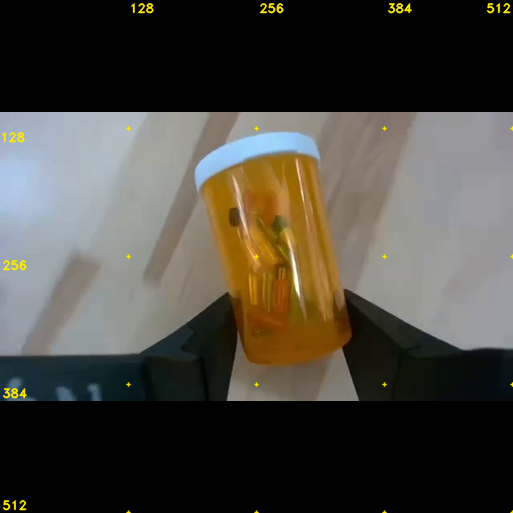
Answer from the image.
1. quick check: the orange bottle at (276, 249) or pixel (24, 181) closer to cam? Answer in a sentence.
From the camera's viewpoint, the closer of the orange bottle at (276, 249) and pixel (24, 181) is the orange bottle at (276, 249).
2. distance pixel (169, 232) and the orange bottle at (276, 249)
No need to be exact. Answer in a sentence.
Between pixel (169, 232) and the orange bottle at (276, 249), the distance is 6 cm.
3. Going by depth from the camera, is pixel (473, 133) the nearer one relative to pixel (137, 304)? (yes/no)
no
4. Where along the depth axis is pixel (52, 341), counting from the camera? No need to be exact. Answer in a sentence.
Seen from the camera, pixel (52, 341) lies at a depth of 11 cm.
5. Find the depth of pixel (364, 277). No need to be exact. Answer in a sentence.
The scene depth at pixel (364, 277) is 13 cm.
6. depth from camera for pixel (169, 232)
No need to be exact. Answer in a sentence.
Pixel (169, 232) lies at roughly 12 cm from the camera.
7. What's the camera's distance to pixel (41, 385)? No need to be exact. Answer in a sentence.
Looking through the camera, pixel (41, 385) is about 4 cm away.
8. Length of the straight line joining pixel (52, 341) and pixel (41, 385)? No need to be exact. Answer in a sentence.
Pixel (52, 341) and pixel (41, 385) are 10 cm apart.
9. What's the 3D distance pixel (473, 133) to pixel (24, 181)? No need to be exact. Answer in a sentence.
The direct distance between pixel (473, 133) and pixel (24, 181) works out to 23 cm.
